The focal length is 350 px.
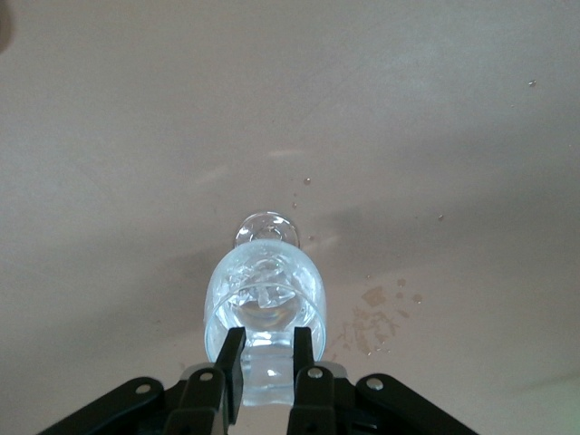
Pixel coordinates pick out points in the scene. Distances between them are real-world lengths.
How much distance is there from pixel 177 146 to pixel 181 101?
4.4 cm

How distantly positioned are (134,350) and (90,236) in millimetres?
135

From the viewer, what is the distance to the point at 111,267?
1.212 feet

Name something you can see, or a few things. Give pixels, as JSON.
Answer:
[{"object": "clear ice chunk", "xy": [270, 376]}, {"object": "glass", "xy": [265, 294]}]

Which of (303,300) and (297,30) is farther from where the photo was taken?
(297,30)

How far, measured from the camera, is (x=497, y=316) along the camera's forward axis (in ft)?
1.330

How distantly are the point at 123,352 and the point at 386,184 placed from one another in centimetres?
34.3

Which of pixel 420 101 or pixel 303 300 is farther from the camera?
pixel 420 101

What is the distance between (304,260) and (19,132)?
1.059 feet

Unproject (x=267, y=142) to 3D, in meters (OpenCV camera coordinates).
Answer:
(-0.025, -0.077, 0.354)

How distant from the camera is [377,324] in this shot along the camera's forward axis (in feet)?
1.307

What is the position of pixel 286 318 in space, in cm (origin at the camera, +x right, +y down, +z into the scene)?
(-0.3, 5.1, 18.0)

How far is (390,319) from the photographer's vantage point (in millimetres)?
398

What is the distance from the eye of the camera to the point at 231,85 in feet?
1.123

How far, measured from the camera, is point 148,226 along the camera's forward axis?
0.363 meters

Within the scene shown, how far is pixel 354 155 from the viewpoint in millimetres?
362

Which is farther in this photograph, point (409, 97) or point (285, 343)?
point (409, 97)

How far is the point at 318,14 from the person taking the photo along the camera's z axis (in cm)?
33.4
